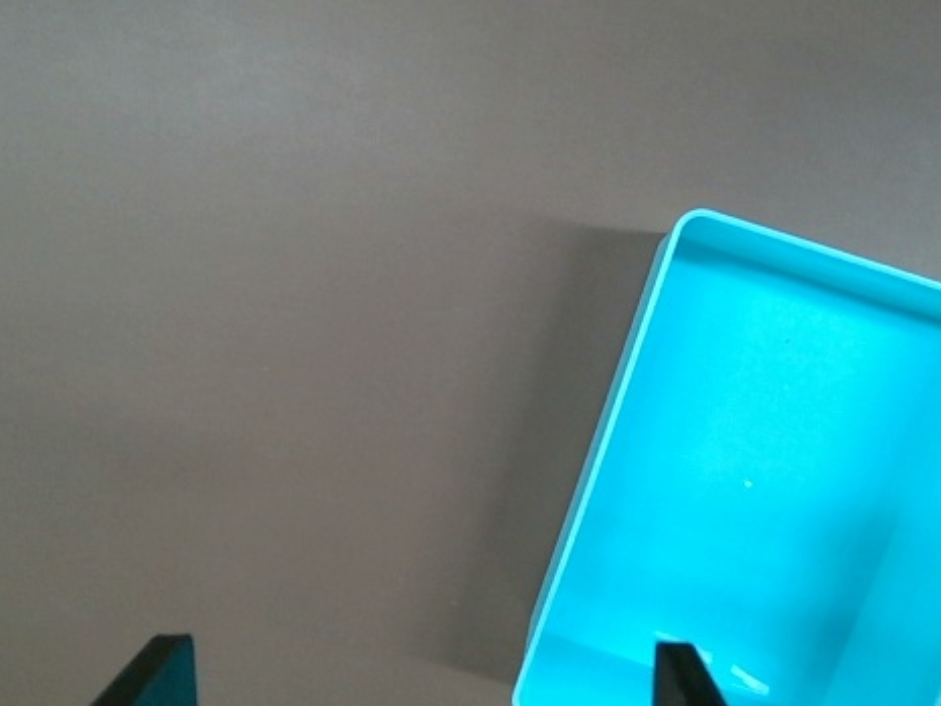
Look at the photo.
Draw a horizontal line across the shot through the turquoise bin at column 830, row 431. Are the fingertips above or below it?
Below.
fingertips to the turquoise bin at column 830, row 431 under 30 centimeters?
No.
